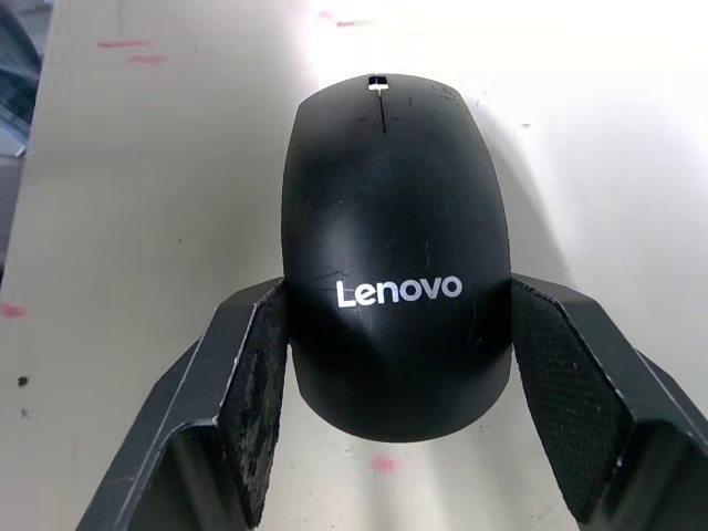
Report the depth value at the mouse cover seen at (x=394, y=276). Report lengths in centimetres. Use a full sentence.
The distance from the camera to the mouse cover seen at (x=394, y=276) is 8.7 cm.
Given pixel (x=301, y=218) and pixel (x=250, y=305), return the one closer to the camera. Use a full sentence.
Checking pixel (x=301, y=218) against pixel (x=250, y=305), the one with less depth is pixel (x=250, y=305).
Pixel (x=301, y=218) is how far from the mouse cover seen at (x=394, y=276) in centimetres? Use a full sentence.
Taking depth into account, the mouse cover seen at (x=394, y=276) and pixel (x=301, y=218) are 2.6 cm apart.
